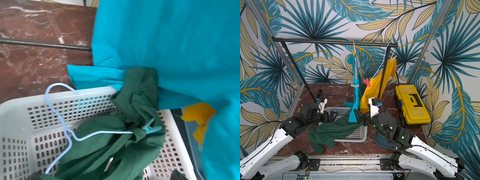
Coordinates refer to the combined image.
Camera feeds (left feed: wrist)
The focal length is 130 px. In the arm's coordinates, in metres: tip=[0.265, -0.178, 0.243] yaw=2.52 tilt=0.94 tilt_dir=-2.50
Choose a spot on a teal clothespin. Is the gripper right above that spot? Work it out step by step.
Teal clothespin: pixel (151, 129)
Where the gripper would land: (69, 168)
Offset right in the picture ≈ 0.157 m
Offset up in the picture ≈ 0.072 m
Picture right, in the arm's axes = (cos(yaw), sin(yaw)) = (cos(2.52), sin(2.52)) = (-0.813, 0.582)
Picture up, in the arm's axes = (-sin(yaw), cos(yaw)) = (-0.582, -0.813)
Move = offset right · picture right + offset up · picture up = 0.157 · (-0.813, 0.582) + 0.072 · (-0.582, -0.813) = (-0.170, 0.033) m
New position = tip + move = (0.265, -0.178) + (-0.170, 0.033) = (0.095, -0.145) m
Length of the move = √((-0.170)² + 0.033²) = 0.173 m
Lined up (within 0.02 m)? 0.173 ≥ 0.02, so no
